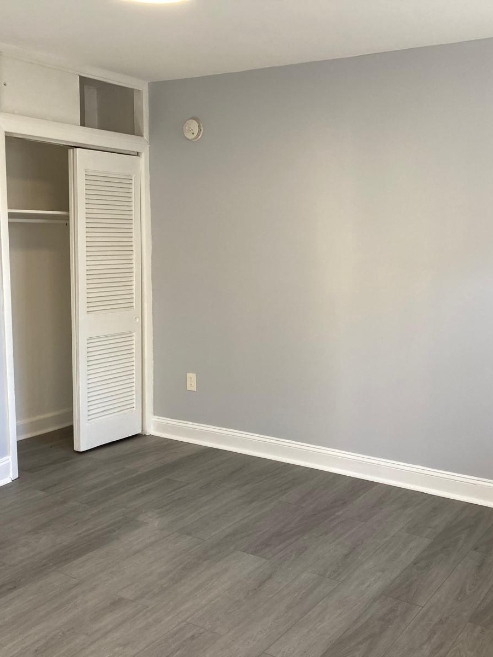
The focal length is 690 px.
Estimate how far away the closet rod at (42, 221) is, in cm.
444.1
